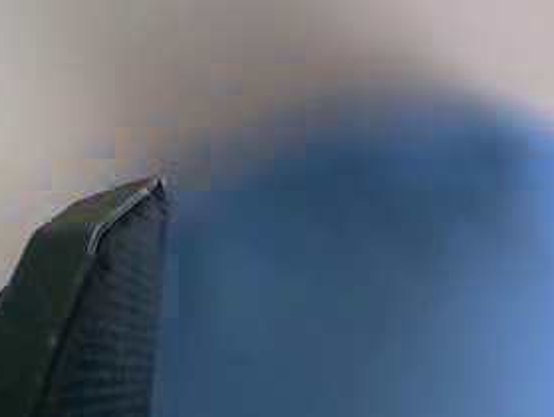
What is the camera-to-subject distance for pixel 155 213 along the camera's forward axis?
0.304 ft

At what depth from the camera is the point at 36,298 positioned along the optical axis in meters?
0.068

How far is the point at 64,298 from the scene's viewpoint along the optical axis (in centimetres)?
6.8

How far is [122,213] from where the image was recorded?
3.23 inches
